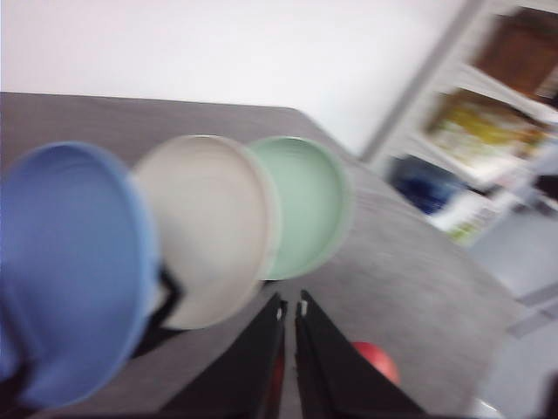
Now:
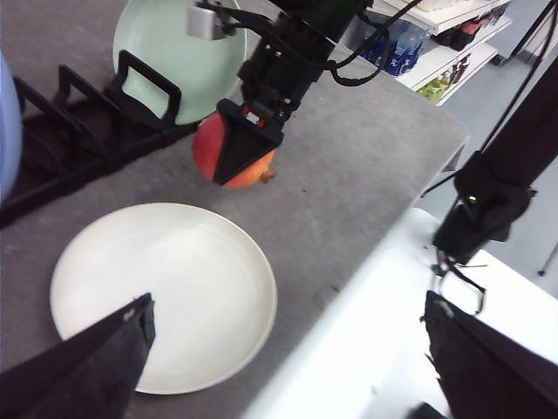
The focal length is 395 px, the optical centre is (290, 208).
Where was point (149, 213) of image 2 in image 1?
hidden
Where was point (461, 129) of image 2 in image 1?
[517, 304]
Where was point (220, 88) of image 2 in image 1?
[308, 250]
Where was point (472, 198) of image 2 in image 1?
out of view
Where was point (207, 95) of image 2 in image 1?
[294, 254]
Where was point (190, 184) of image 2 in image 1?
hidden
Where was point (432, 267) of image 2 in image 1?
out of view
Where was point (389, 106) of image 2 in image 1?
[447, 270]
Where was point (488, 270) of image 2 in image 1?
out of view
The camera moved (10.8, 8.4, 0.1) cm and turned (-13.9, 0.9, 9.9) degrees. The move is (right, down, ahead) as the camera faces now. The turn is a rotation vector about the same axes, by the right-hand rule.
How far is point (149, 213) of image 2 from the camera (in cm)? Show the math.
Same point in image 1: hidden, so can't triangulate
Depth by eye ~ 43.1 cm
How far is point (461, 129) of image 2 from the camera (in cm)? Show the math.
Same point in image 1: (517, 304)
Lens distortion: small
Corrected for the turn = (517, 304) rotated by (13.9, -0.9, -9.9) degrees = (510, 168)
Disparity in x = 510 - 461 = 49 px
Pixels from centre = 510 - 290 = 220 px
Depth = (focal length * move right - pixels from centre * move ahead) / disparity = (395 * 10.8 - 220 * 0.1) / 49 = (4266 - 22) / 49 = 4244 / 49 = 86.6 cm
